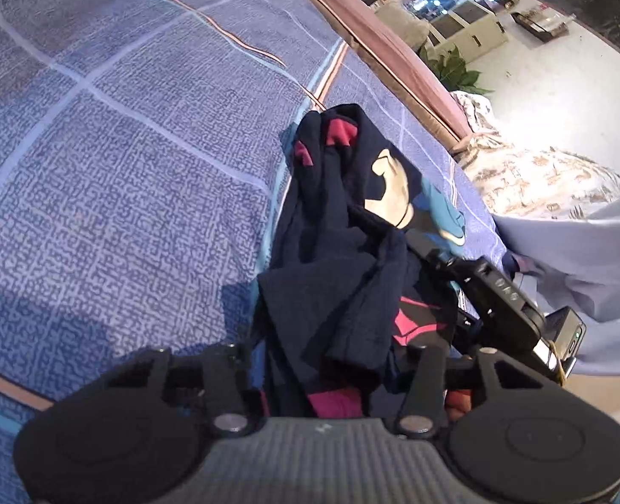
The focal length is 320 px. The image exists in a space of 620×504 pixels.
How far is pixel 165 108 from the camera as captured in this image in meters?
0.142

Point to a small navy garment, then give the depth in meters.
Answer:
(341,244), 0.177 meters

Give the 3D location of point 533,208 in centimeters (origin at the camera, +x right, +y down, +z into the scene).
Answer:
(72.1, -14.1, 83.0)

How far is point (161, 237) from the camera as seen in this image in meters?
0.117

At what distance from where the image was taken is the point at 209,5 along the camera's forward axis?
20.6 centimetres

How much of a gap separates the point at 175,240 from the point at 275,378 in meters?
0.071

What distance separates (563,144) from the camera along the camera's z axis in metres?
1.189

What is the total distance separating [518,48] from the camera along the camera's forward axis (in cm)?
163.1

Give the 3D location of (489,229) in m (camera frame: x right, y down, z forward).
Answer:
(0.352, -0.045, 0.548)

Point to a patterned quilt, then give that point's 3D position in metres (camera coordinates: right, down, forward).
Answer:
[532,181], at (0.752, -0.242, 0.858)

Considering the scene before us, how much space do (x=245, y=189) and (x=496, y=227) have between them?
691 millimetres

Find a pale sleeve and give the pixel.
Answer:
[596,270]

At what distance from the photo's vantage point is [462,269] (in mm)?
211

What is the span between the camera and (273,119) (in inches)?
7.97

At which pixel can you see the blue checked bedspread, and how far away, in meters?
[128, 171], 0.116 meters

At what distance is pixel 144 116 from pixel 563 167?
1.236 metres

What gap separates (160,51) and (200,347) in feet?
0.569

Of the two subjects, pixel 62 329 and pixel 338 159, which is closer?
pixel 62 329

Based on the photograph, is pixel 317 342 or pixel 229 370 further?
pixel 317 342

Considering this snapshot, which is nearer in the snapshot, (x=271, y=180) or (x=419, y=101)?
(x=271, y=180)

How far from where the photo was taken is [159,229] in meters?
0.117
